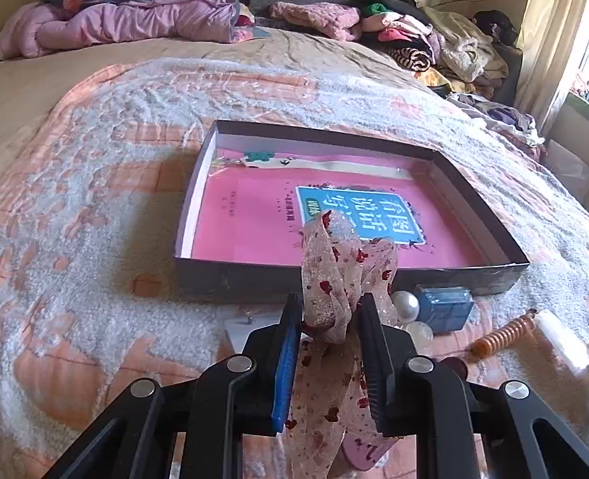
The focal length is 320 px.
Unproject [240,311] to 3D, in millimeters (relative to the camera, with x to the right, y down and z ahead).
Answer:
(-37, 49, 213)

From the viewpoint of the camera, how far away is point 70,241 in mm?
225

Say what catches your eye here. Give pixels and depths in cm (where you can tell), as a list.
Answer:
- small blue box (445, 307): 20.2 cm
- fluffy orange-and-white blanket (44, 261)
- sheer ribbon bow (344, 271)
- pearl bead (405, 306)
- orange spiral hair tie (502, 337)
- shallow dark tray (225, 279): 19.6 cm

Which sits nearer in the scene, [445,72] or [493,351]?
[493,351]

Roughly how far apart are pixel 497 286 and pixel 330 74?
63.5cm

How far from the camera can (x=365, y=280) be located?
125 millimetres

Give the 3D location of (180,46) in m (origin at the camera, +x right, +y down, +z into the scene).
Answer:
(-0.399, -0.636, 0.881)

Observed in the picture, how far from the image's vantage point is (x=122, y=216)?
258 millimetres

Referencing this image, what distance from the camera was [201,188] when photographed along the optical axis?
0.284 metres

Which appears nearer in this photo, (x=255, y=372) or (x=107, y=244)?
(x=255, y=372)

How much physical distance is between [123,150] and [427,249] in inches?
14.23

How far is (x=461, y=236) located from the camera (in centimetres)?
31.5

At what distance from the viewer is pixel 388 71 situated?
0.965m

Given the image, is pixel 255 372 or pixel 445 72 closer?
pixel 255 372

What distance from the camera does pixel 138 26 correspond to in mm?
908

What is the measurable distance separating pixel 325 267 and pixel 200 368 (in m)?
0.111

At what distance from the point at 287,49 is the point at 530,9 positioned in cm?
158.4

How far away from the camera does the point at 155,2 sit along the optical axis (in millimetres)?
887
